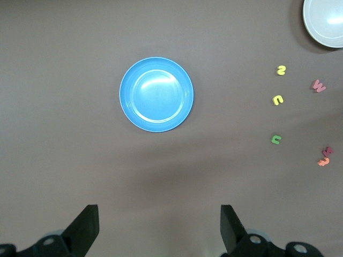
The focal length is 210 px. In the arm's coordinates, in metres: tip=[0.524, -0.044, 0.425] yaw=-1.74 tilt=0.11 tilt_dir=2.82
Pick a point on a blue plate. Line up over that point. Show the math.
Blue plate: pixel (156, 94)
Going straight down, the gripper lands at: (171, 124)
Offset right in the image: about -0.040 m
Offset up in the image: about 0.081 m
Image right, in the arm's axes = (cos(yaw), sin(yaw)) = (cos(-1.74), sin(-1.74)) = (-0.168, -0.986)
Image up, in the arm's axes = (-sin(yaw), cos(yaw)) = (0.986, -0.168)
Move = offset right * image right + offset up * image up = -0.040 * (-0.168, -0.986) + 0.081 * (0.986, -0.168) = (0.087, 0.026) m
Goal = tip + move = (0.524, -0.044) + (0.087, 0.026) = (0.611, -0.018) m
Length of the move = sqrt(0.087^2 + 0.026^2) = 0.091 m
Lined up already (within 0.02 m)? 0.091 >= 0.02, so no
